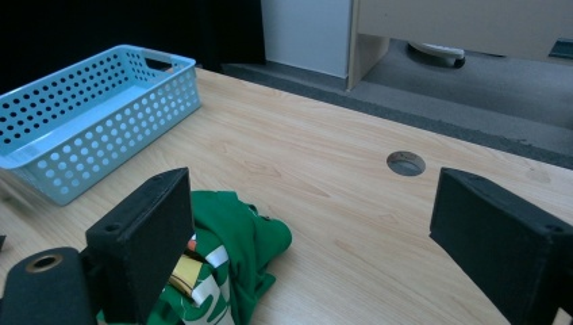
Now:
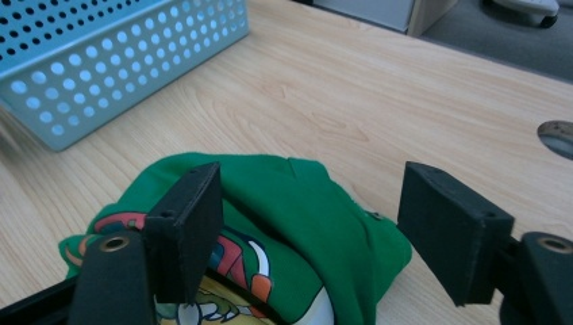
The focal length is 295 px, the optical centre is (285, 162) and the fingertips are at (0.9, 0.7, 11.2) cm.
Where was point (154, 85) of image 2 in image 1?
[132, 152]
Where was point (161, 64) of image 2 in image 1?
[136, 136]
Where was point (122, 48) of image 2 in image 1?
[109, 129]
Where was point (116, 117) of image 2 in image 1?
[105, 177]
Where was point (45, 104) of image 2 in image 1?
[57, 173]
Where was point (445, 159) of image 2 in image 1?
[328, 182]
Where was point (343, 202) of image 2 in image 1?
[242, 210]
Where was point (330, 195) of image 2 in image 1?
[235, 207]
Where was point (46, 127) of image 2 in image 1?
[57, 189]
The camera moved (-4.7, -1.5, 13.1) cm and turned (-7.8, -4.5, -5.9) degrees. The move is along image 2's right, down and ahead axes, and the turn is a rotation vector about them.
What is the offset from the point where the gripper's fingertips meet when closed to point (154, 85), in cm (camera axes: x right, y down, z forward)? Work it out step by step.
In image 1: (132, 152)
Lens distortion: small
With the camera's turn undone = (132, 152) rotated by (7.8, 4.5, 5.9) degrees = (162, 98)
Disparity in y = 98 - 85 = 13 px
Pixels from centre = 98 - 162 = -64 px
Depth = (focal length * move down - pixels from centre * move ahead) / disparity = (295 * (-1.5) - (-64) * 13.1) / 13 = (-442.5 - (-838.4)) / 13 = 395.9 / 13 = 30.5 cm
Right of the camera ~ -13.7 cm
Down from the camera ~ -7.9 cm
From the fingertips = (right, down, depth) - fingertips = (-13.7, -7.9, 30.5) - (0.9, 0.7, 11.2) = (-14.6, -8.6, 19.3) cm
Would the fingertips close on that exact spot? no
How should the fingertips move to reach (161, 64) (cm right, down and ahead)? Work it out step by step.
In image 1: (136, 136)
Lens distortion: small, but the parallax is too slight for a reliable depth
Depth by eye ~ 30.9 cm
Right of the camera = (x - centre x) * depth / focal length = (161 - 285) * 30.9 / 295 = -13.0 cm
Down from the camera = (y - centre y) * depth / focal length = (64 - 162) * 30.9 / 295 = -10.3 cm
From the fingertips = (right, down, depth) - fingertips = (-13.0, -10.3, 30.9) - (0.9, 0.7, 11.2) = (-13.9, -11.0, 19.7) cm
Would the fingertips close on that exact spot? no
